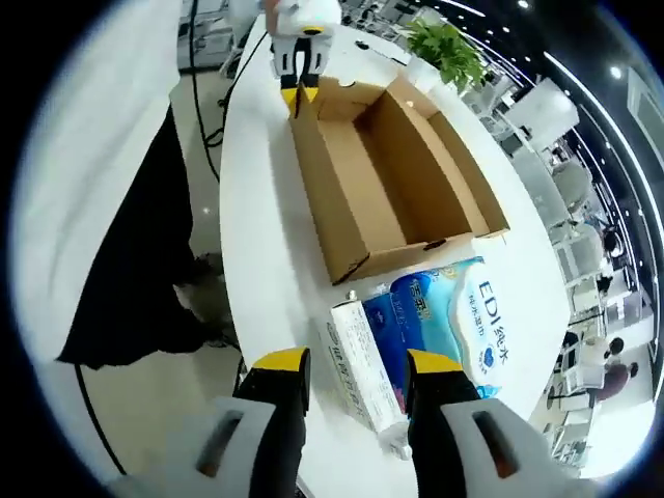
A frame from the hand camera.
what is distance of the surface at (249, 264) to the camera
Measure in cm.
~21.1 cm
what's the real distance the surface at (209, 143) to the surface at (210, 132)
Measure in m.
~0.131 m
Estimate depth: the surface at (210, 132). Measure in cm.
~103.5 cm
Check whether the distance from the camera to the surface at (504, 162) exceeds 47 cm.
yes
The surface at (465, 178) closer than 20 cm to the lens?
no
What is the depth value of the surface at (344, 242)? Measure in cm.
~19.4 cm
